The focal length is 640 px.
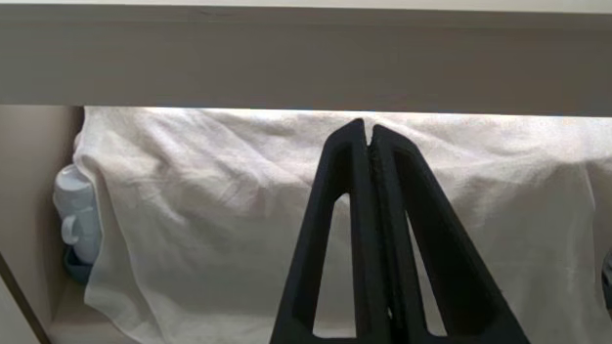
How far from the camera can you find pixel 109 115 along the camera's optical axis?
867 mm

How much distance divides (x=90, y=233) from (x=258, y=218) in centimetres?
21.9

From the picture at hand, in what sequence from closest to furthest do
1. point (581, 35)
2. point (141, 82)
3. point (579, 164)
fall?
point (581, 35), point (141, 82), point (579, 164)

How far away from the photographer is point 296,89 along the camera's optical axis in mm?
537

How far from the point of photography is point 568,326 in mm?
802

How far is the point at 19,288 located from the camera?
776mm

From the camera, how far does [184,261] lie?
84.8cm

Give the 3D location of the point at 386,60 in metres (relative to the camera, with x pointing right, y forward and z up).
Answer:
(0.064, 0.510, 0.090)

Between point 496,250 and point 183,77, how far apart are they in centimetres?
45.9

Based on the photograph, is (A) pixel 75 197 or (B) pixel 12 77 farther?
(A) pixel 75 197

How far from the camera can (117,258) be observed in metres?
0.847

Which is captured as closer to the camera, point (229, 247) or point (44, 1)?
point (44, 1)

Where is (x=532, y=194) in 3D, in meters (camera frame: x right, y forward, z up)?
(0.272, 0.766, -0.027)

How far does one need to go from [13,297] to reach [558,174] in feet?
2.196

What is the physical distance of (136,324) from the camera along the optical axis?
2.802 feet

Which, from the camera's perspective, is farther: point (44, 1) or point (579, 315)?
point (579, 315)

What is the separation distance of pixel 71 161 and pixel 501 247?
583mm

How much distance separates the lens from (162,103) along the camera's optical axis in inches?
22.05

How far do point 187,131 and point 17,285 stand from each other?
0.916ft

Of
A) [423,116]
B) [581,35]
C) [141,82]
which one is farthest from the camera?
[423,116]

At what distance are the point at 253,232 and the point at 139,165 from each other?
0.558ft

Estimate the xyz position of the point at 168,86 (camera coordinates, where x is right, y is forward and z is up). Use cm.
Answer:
(-11.6, 54.2, 7.3)

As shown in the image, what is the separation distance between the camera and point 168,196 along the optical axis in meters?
0.823
